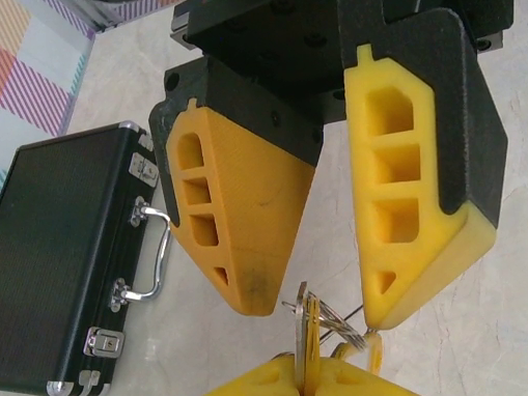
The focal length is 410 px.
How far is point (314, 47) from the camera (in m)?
0.118
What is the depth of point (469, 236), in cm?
8.6
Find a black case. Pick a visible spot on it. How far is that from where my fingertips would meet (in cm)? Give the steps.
Where the fingertips would meet: at (308, 383), depth ≈ 9.3 cm
Black case: at (52, 259), depth ≈ 42.6 cm
Forward = object depth − fingertip depth = 42.6 − 9.3 = 33.3 cm
Right of the fingertips ≈ -26.7 cm
Down from the fingertips ≈ -0.3 cm
Straight-line distance = √(forward² + right² + down²) = √(33.3² + (-26.7)² + (-0.3)²) = 42.7 cm
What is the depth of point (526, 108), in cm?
35.1
